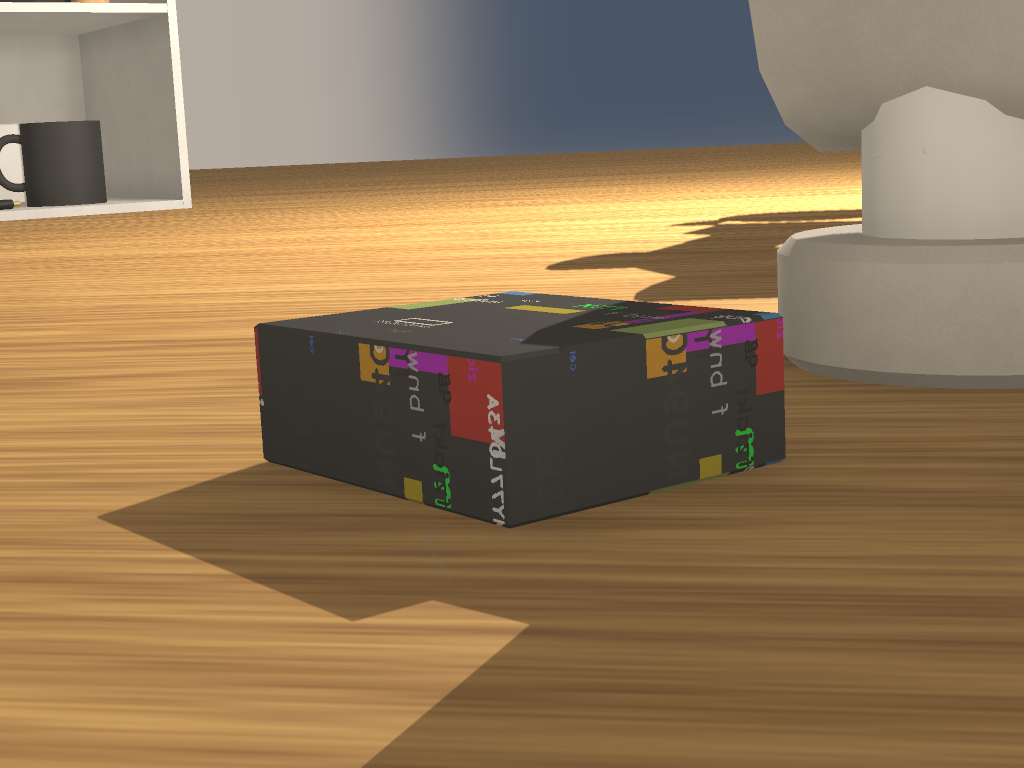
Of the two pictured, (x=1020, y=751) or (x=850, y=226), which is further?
(x=850, y=226)

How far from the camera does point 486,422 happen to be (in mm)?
262

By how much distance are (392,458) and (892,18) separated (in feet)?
0.602

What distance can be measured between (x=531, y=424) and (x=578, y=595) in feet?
0.152

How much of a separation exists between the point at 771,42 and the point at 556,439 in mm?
184

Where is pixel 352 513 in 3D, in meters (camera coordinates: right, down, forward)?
(-0.029, 0.024, 0.278)

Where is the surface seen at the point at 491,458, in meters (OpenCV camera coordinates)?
(-0.004, 0.013, 0.262)

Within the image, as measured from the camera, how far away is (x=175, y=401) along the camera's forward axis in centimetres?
41.2

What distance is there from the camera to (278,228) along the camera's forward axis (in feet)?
4.093

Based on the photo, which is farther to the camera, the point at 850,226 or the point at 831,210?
the point at 831,210

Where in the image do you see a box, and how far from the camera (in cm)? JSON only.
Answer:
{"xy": [523, 400], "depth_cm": 26.0}

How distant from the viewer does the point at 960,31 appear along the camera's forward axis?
0.371m

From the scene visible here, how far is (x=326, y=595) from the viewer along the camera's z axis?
229mm

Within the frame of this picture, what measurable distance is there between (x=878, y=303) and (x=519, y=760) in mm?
240

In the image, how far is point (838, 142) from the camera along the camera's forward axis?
1.402 feet

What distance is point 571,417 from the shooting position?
0.268m

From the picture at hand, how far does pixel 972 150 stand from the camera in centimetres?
38.4

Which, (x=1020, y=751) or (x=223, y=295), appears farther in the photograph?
(x=223, y=295)
